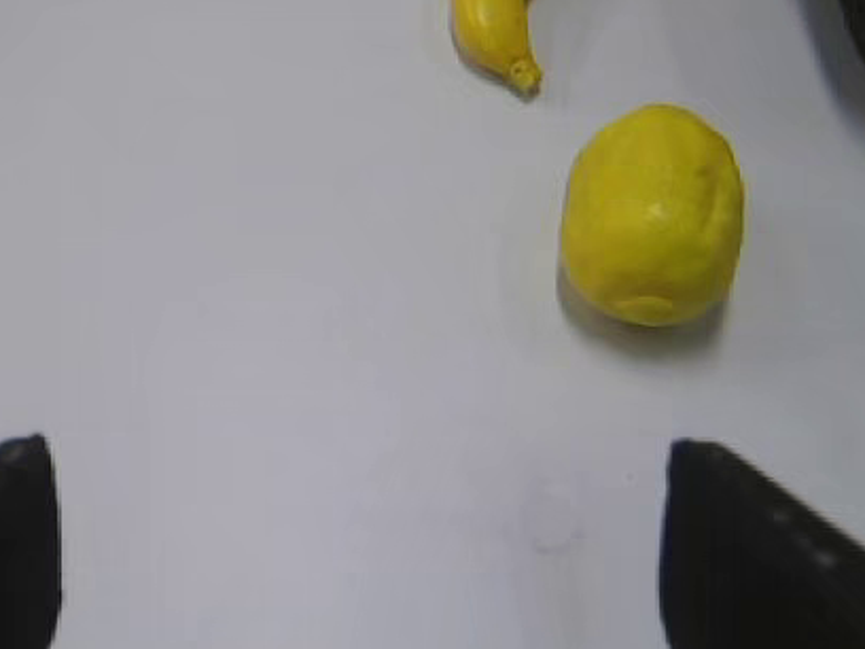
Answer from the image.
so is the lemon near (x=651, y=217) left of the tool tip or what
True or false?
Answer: false
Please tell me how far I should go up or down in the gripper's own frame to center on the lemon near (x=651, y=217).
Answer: down by 4.7 cm
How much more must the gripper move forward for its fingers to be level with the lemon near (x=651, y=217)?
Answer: 23.8 cm
